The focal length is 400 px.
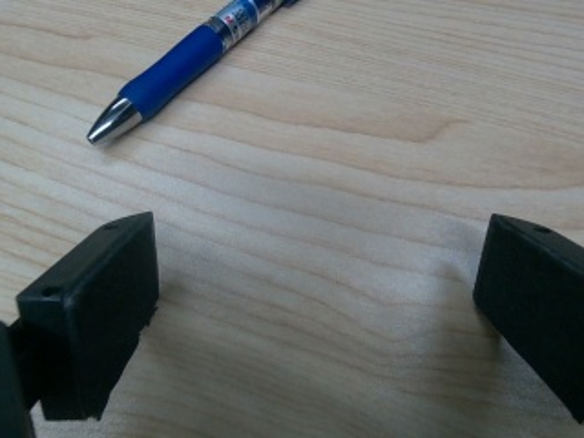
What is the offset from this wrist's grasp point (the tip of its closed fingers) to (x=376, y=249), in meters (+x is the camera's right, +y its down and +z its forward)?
(0.020, 0.002, 0.002)

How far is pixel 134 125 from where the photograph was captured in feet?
0.41

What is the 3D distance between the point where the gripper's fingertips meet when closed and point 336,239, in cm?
0.9

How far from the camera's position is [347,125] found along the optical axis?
131mm

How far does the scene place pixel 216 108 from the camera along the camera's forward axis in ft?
0.43

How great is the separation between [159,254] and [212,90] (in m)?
0.06

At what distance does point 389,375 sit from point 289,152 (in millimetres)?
70

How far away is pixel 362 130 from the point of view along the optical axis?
13.0 cm

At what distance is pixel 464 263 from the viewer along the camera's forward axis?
0.374ft

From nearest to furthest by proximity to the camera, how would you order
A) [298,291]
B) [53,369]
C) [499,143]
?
[53,369]
[298,291]
[499,143]

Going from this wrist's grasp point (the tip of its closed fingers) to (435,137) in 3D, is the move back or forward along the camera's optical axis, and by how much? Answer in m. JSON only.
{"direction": "forward", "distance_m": 0.018}

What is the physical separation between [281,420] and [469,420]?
4.6cm

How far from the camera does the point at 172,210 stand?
4.60 inches

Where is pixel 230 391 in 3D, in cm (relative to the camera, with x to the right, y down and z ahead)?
(-1.5, 4.3, 9.9)

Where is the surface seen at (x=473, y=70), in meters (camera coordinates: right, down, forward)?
(0.064, -0.053, 0.142)

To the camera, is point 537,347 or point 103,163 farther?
point 103,163

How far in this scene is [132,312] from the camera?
7.9 cm

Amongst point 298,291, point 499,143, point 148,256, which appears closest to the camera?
point 148,256

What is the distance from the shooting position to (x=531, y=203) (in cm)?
12.2

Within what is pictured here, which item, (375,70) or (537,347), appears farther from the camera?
(375,70)

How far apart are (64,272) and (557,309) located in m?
0.09

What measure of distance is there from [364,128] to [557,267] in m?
0.07

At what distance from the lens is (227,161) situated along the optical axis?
0.406ft

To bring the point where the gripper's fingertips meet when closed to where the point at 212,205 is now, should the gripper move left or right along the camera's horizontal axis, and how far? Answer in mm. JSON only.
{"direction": "left", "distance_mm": 28}

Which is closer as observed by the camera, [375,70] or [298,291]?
[298,291]

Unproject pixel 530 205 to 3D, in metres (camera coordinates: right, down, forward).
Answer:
(0.072, -0.004, 0.122)

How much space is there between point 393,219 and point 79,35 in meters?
0.13
